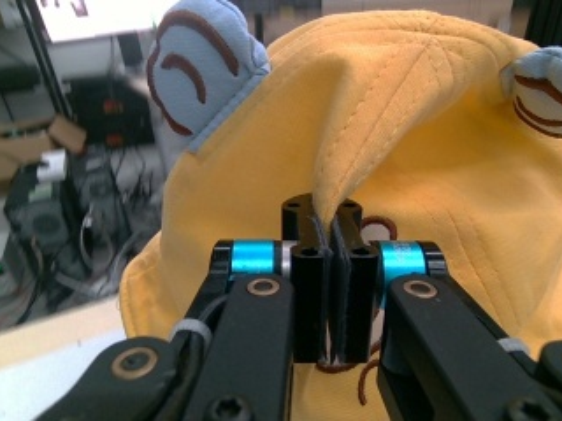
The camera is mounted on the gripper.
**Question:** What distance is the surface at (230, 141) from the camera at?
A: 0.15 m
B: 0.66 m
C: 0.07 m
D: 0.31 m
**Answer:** A

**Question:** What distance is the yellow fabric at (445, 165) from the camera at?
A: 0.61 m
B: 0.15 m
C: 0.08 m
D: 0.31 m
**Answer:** B

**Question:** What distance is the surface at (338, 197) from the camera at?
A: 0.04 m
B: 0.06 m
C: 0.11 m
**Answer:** C

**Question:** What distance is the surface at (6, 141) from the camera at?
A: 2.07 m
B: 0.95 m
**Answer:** A

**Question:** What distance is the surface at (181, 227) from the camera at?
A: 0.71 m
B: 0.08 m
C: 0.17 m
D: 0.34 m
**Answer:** C

